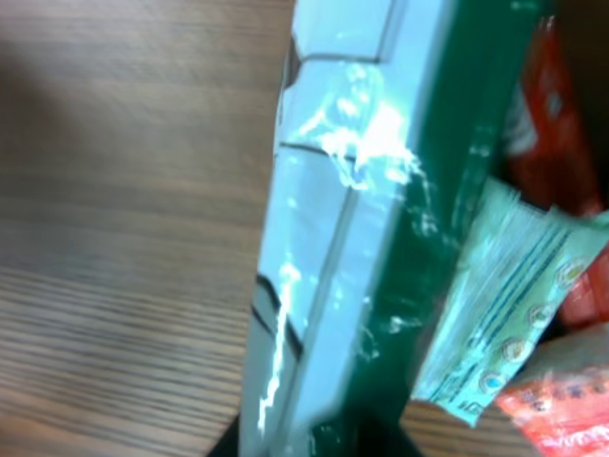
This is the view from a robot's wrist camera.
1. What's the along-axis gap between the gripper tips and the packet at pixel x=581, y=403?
0.043 m
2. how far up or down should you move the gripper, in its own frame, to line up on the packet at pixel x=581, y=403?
0.047 m down
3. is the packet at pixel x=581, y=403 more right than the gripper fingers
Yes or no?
Yes
